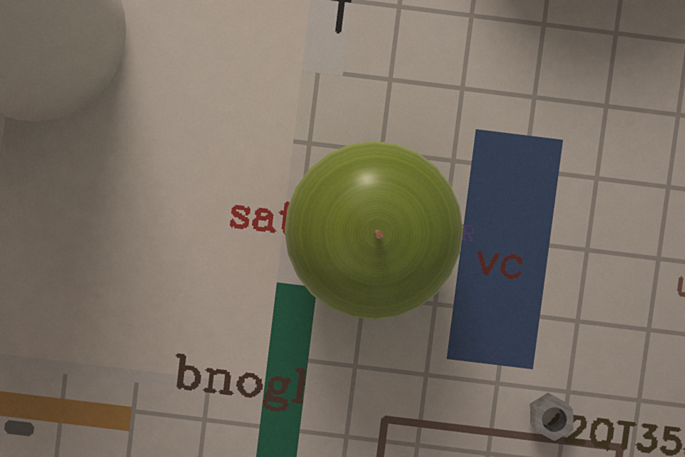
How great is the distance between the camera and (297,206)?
0.24 metres

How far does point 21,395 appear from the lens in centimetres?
28.6

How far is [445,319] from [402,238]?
77 mm

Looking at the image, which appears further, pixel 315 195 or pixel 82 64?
pixel 82 64

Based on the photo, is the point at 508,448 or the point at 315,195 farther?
the point at 508,448

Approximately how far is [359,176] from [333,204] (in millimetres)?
14

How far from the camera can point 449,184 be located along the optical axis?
0.24 m

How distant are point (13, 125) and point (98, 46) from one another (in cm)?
5.9

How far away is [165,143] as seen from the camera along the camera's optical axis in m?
0.28

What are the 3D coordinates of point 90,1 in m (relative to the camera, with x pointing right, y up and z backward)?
(-0.093, 0.084, -0.241)

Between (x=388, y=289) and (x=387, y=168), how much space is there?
0.04m

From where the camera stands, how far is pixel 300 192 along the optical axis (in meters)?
0.24

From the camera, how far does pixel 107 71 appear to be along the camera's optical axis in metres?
0.27

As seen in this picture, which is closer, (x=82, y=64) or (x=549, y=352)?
(x=82, y=64)

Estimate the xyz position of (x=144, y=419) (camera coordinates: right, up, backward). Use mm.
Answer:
(-87, -84, -286)

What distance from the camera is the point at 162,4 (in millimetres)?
280

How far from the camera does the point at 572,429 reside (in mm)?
278
